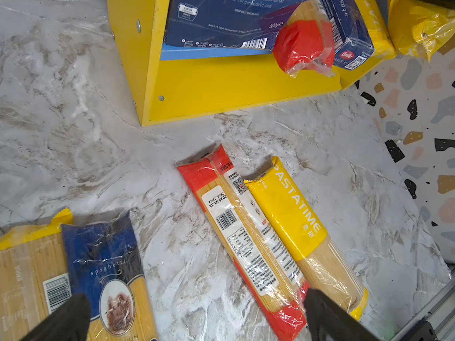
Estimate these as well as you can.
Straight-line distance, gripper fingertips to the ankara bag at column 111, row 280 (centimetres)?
19.9 cm
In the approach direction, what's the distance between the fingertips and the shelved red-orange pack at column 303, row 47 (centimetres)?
22.4 cm
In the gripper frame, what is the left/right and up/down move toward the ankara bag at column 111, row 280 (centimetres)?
10.0 cm to the left, then 12.3 cm down
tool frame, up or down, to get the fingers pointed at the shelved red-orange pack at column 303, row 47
up
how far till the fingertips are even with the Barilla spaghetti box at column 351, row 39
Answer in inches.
9.8 in
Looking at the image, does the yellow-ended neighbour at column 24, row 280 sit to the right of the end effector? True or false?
false
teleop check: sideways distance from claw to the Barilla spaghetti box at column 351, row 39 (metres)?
0.192 m to the right
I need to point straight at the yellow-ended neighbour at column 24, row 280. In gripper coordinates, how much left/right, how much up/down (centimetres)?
18.4 cm to the left, then 10.3 cm down
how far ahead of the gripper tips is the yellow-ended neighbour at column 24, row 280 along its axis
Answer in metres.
0.105 m
